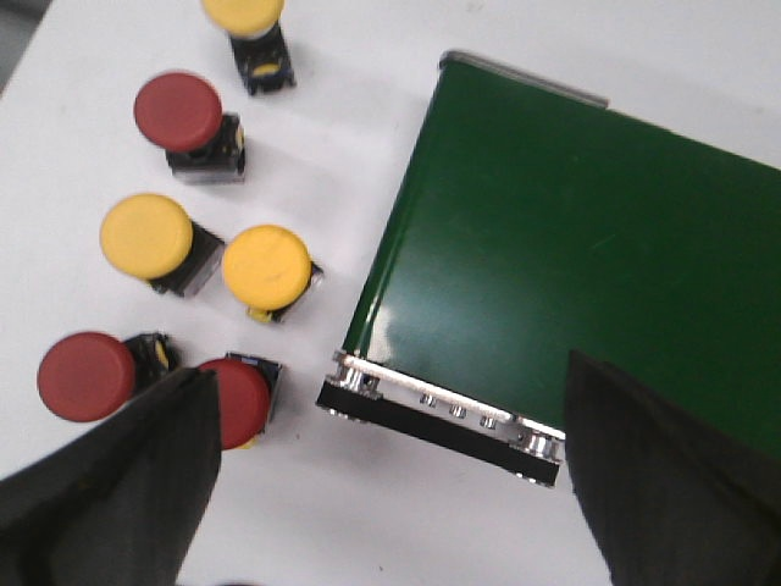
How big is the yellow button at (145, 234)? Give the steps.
True size ≈ 3.8 cm
Endpoints: (105, 217), (187, 252)
Apparent size = √((187 - 105)² + (252 - 217)²) = 89 px
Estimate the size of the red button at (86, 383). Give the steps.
True size ≈ 3.6 cm
Endpoints: (86, 332), (86, 420)
Apparent size = 420 - 332 = 88 px
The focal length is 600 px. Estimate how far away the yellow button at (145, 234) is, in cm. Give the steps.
Distance = focal length × true size / apparent size = 600 × 3.8 / 89 = 25.6 cm
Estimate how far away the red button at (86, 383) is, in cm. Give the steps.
Distance = focal length × true size / apparent size = 600 × 3.6 / 88 = 24.5 cm
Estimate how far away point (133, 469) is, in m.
0.08
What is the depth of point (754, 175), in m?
0.28
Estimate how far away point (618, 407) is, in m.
0.10
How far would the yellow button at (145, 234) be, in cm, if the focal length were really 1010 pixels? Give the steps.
Distance = focal length × true size / apparent size = 1010 × 3.8 / 89 = 43.1 cm
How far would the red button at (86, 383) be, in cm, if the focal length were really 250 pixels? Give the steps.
Distance = focal length × true size / apparent size = 250 × 3.6 / 88 = 10.2 cm
